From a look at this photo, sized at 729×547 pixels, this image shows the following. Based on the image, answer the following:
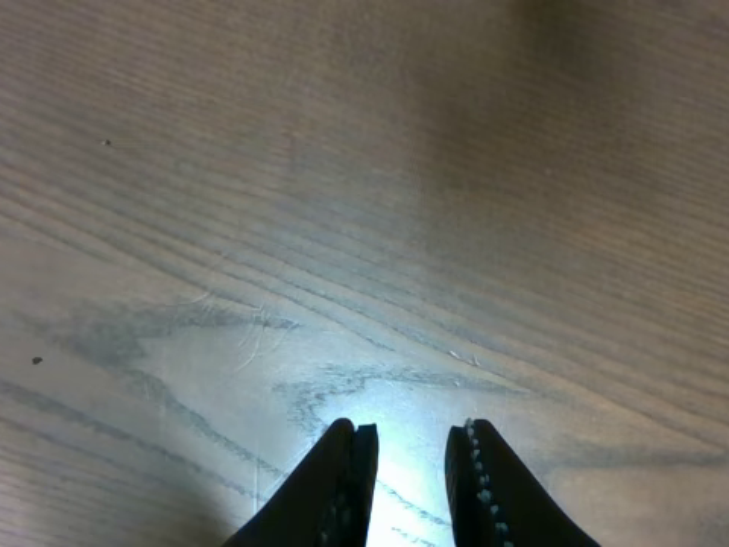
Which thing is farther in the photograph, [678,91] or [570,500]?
[570,500]

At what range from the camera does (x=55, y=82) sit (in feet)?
0.733

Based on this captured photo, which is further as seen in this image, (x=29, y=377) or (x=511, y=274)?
(x=29, y=377)

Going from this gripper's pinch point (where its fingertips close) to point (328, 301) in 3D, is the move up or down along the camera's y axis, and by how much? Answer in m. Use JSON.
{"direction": "up", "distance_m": 0.021}

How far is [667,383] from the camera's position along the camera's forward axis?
8.41 inches

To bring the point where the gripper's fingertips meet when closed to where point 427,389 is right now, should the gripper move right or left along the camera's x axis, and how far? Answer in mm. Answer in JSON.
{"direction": "right", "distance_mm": 21}

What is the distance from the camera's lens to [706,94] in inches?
7.82

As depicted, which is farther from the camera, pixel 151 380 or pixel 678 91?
pixel 151 380

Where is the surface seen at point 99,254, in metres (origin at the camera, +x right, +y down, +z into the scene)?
(-0.117, -0.008, 0.230)

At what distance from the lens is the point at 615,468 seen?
220mm

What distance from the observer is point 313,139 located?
216 mm

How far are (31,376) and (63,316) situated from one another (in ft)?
0.106

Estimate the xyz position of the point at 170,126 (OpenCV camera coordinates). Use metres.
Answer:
(-0.083, -0.063, 0.221)

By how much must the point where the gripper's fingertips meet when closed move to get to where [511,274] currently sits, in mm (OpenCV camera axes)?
(57, -34, 120)

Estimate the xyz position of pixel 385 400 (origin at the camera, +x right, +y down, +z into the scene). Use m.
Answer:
(0.010, 0.058, 0.226)

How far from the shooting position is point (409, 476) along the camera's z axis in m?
0.229

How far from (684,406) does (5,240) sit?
317 mm

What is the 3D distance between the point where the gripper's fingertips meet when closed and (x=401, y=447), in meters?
0.142

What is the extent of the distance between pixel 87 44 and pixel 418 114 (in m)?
0.144

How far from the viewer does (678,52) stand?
0.198 meters

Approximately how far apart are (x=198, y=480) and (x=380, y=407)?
0.093m

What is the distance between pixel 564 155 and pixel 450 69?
0.062 meters

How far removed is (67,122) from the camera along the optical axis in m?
0.225

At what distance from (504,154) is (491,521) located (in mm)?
171

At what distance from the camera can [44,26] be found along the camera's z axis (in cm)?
22.1
